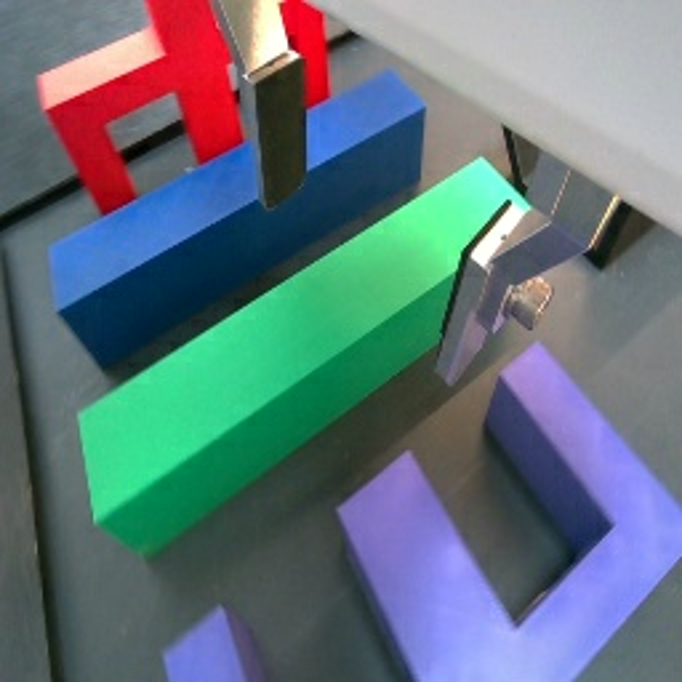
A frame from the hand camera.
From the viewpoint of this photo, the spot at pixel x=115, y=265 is 19.4 centimeters away.
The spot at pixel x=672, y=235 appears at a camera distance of 22.0 centimeters.
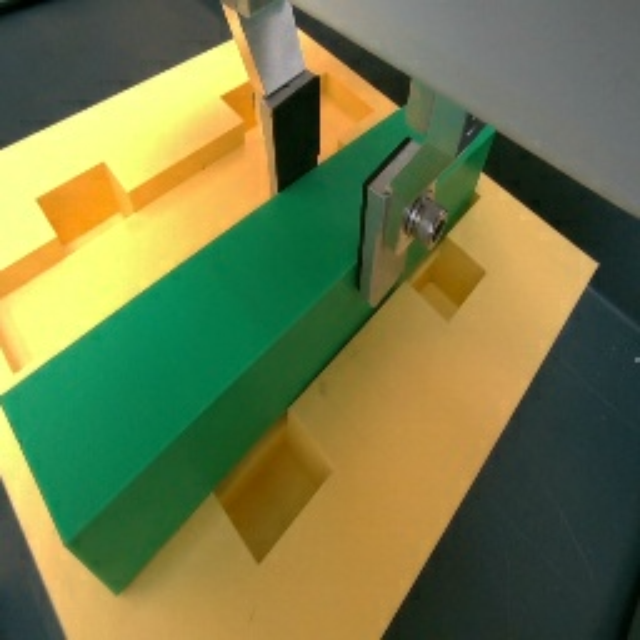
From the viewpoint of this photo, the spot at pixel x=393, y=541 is 12.3 centimeters away.
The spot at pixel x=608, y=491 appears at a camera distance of 19.4 centimeters.
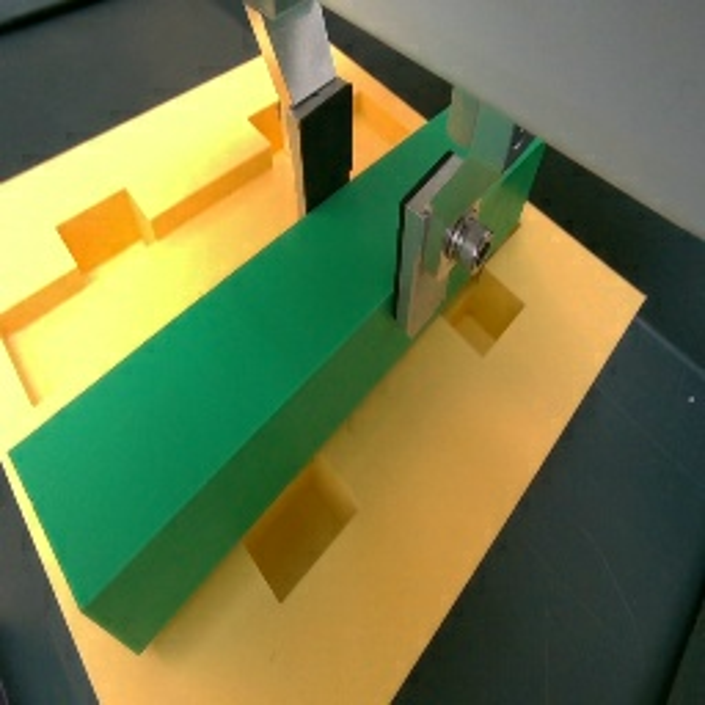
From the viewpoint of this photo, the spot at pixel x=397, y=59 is 33.1 centimeters away.
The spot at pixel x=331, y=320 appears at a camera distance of 12.1 centimeters.
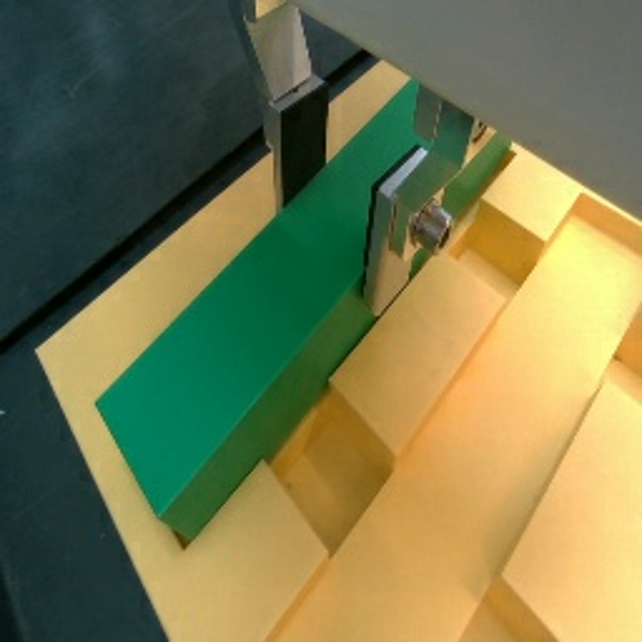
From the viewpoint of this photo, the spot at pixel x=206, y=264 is 18.1 centimeters away.
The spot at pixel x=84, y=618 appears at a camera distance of 16.8 centimeters.
